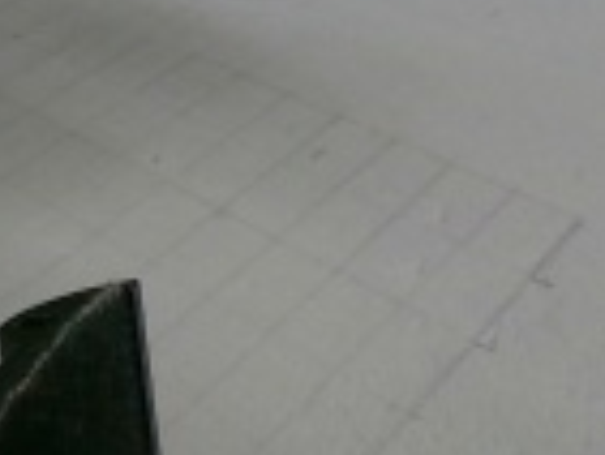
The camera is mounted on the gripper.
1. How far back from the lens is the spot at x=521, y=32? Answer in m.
~0.292 meters
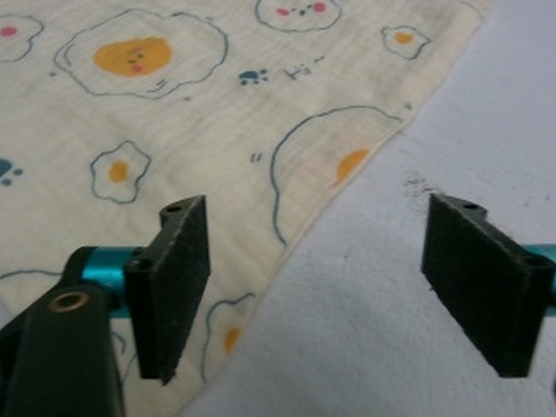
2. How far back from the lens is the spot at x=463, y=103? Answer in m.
~0.184 meters
